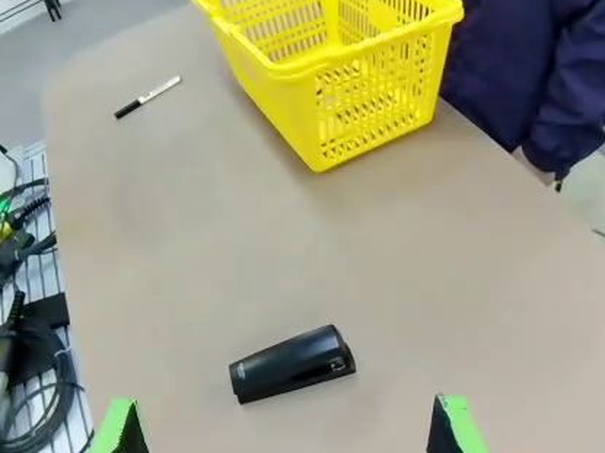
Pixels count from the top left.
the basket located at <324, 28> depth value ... 86.7 centimetres
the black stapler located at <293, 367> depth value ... 47.0 centimetres
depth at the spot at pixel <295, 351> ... 47.3 centimetres
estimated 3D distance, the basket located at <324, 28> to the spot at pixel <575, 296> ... 60.1 centimetres
